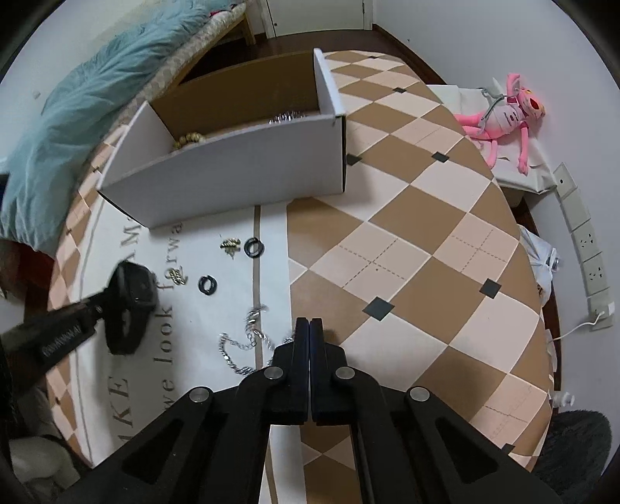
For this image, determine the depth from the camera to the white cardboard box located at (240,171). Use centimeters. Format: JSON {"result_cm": 14}
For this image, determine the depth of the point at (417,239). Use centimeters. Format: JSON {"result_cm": 15}
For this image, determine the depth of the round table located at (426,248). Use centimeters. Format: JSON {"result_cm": 15}
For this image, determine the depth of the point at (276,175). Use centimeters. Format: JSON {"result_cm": 15}
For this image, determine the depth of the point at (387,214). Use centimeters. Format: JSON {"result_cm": 16}
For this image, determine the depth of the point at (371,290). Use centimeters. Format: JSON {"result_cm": 14}
